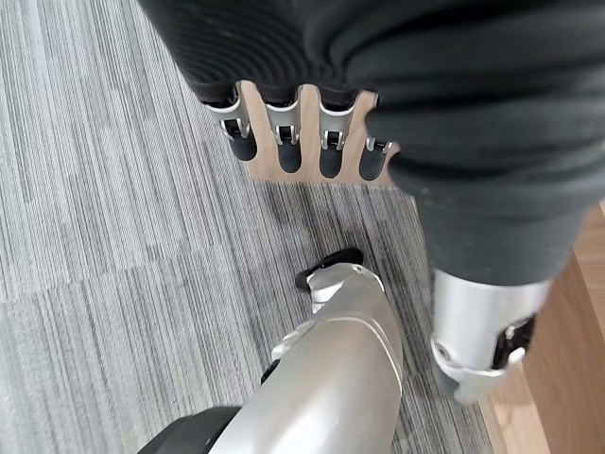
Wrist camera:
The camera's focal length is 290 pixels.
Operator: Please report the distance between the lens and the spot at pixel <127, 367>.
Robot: 0.66 meters
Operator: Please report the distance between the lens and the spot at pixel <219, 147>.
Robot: 0.76 meters
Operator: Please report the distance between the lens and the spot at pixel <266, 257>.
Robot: 0.72 meters
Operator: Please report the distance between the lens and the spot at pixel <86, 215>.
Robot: 0.71 meters
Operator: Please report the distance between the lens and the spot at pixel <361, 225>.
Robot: 0.75 meters
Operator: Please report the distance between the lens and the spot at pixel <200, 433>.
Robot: 0.16 meters
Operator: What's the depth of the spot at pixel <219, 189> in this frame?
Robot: 0.74 meters
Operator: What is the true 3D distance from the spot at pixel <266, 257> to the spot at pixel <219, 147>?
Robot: 0.31 meters
